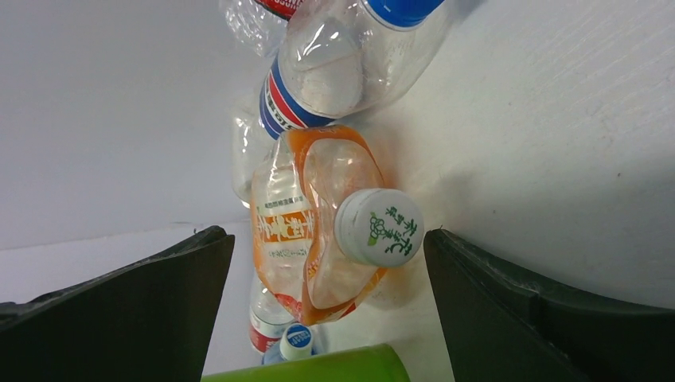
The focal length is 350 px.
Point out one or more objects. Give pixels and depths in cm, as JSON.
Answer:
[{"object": "crumpled orange bottle", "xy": [287, 227], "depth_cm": 21.4}]

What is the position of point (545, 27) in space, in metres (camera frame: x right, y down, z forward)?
(0.061, -0.047, 0.099)

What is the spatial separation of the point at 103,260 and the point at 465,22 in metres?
0.83

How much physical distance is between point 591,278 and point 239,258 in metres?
0.79

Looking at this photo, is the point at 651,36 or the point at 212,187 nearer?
the point at 651,36

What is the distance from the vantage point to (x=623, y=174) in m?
0.08

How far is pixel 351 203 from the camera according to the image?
5.09 inches

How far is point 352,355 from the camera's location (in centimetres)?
20.3

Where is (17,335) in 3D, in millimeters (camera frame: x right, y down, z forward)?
(-46, 21, 49)

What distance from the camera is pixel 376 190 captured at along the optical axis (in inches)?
4.99

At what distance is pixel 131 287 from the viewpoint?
8.0 centimetres

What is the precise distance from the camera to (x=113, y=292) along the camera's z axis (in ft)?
0.25

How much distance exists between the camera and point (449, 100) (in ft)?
0.46

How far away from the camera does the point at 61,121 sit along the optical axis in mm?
351

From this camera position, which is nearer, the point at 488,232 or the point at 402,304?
the point at 488,232

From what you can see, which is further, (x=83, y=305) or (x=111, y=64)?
(x=111, y=64)

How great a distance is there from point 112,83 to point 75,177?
238 mm

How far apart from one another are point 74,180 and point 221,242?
1.567 ft
